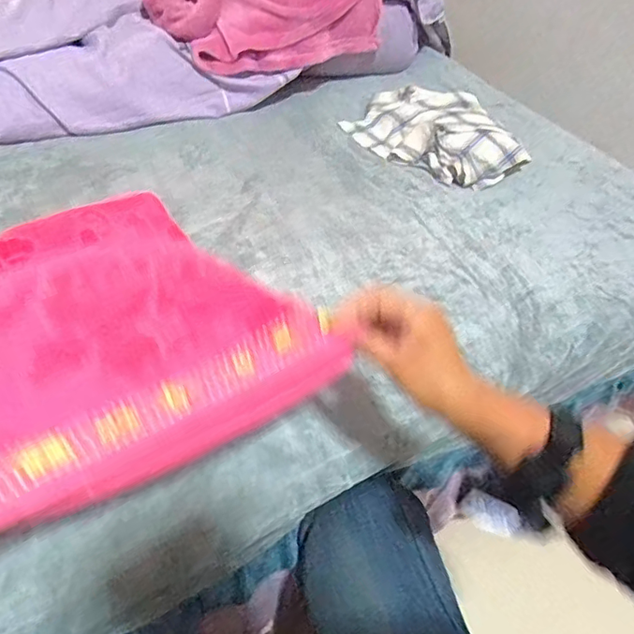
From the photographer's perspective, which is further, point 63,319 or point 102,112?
point 102,112

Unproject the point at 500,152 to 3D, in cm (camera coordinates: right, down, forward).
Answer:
(29.2, -26.2, 86.7)

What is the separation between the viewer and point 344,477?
1.761 feet

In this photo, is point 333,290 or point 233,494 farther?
point 333,290

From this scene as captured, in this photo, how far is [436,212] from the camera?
0.817m

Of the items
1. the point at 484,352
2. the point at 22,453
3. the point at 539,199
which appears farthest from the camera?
the point at 539,199

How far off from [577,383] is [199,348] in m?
0.555

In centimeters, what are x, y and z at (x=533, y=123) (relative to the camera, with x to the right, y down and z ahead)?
(39.4, -35.3, 99.5)

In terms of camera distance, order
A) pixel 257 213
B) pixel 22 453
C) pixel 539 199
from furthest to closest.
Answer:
pixel 539 199 → pixel 257 213 → pixel 22 453

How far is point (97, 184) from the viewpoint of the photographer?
799 mm

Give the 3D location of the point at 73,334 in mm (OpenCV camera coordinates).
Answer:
(-220, 16, 486)

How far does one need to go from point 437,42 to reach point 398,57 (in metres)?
0.171

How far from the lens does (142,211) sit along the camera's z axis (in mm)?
713

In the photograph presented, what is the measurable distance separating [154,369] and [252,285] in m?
0.117

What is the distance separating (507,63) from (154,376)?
1.872m

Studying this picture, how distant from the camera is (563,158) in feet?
3.064

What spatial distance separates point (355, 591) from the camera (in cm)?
52.7

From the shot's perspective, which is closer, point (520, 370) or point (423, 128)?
point (520, 370)

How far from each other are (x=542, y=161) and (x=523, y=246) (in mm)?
244

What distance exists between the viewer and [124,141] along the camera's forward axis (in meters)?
0.871

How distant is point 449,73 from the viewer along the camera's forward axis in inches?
44.34

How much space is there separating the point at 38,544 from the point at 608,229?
2.723 feet

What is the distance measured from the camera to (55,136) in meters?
0.854
